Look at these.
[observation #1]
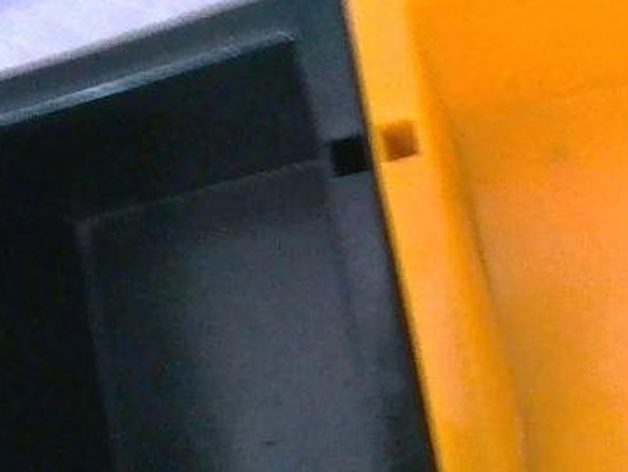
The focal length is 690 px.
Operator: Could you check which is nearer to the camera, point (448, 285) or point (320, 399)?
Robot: Point (448, 285).
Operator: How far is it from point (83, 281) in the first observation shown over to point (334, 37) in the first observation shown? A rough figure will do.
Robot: Approximately 13 cm.
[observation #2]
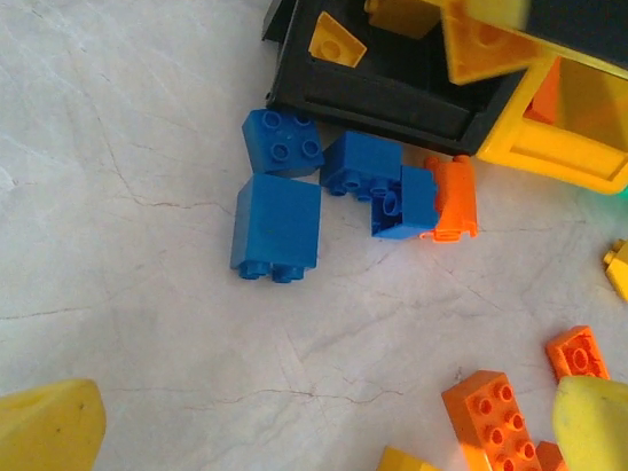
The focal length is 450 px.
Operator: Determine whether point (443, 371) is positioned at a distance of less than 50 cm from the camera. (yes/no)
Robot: Yes.
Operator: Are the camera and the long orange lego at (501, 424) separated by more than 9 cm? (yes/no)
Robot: Yes.
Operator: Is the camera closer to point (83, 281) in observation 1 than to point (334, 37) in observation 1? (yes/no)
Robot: No.
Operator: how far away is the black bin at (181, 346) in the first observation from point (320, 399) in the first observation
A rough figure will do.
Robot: Approximately 5 cm.
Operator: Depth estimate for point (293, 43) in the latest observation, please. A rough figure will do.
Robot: Approximately 19 cm.
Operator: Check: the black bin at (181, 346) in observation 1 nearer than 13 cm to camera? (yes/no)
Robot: No.
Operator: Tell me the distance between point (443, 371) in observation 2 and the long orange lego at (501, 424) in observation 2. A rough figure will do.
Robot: Approximately 4 cm.
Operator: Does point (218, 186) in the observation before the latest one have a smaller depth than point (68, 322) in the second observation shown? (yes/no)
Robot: No.
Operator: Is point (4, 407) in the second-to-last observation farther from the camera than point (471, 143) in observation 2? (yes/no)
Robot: No.
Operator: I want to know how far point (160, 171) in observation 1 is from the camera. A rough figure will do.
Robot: Approximately 19 cm.
